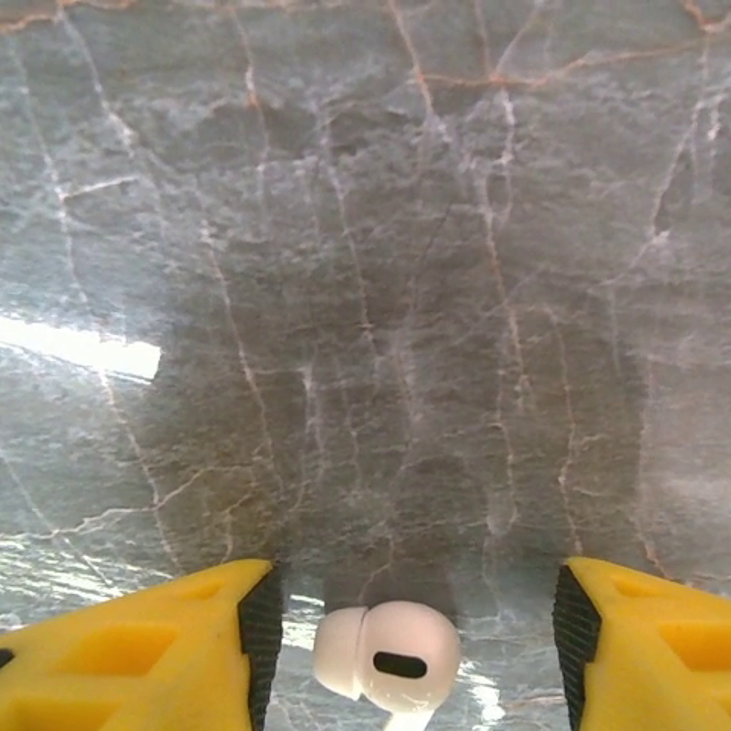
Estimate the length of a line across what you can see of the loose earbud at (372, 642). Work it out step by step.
Actual size ~ 2.1 cm
Endpoints: (330, 614), (449, 694)
Size in pixels = sqrt((449 - 330)**2 + (694 - 614)**2) = 143 px
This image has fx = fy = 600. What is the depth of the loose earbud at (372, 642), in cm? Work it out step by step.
Distance = focal length * actual size / size in pixels = 600 * 2.1 / 143 = 8.8 cm
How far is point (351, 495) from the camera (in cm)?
8.6
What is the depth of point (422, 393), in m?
0.08
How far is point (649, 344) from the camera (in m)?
0.08
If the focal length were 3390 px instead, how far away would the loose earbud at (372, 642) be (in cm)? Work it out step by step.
Distance = focal length * actual size / size in pixels = 3390 * 2.1 / 143 = 49.8 cm
